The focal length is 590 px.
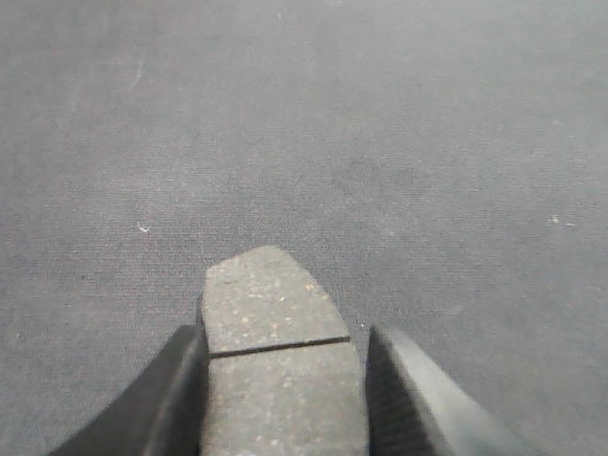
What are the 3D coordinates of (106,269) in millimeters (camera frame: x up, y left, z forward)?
(-24, 115, 344)

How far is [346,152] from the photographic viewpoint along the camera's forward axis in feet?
1.445

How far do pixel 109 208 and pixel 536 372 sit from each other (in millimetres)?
271

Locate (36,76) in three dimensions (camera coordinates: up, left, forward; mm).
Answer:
(120, 211, 464)

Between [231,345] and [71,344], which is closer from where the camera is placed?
[231,345]

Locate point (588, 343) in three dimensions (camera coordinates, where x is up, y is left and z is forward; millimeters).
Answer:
(-66, -162, 347)

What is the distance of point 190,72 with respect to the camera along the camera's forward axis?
0.490m

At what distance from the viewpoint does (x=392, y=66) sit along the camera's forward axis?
0.530 metres

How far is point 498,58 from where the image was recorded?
0.560m

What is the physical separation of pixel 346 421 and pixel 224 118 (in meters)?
0.370

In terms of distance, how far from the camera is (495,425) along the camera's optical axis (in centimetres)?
8.5

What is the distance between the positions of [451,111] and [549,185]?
101mm

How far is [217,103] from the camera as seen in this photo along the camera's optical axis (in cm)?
46.6

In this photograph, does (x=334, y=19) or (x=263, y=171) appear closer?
(x=263, y=171)

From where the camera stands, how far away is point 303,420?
0.352 feet

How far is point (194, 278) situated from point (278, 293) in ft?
0.714

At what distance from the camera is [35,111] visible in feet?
1.424

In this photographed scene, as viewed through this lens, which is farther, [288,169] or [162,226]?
[288,169]

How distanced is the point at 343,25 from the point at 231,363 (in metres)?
0.510

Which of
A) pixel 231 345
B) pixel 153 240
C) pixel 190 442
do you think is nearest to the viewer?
pixel 190 442

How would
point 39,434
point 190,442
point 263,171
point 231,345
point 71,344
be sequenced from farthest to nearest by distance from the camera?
point 263,171, point 71,344, point 39,434, point 231,345, point 190,442

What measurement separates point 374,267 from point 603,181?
0.206m

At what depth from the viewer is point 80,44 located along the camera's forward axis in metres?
0.502
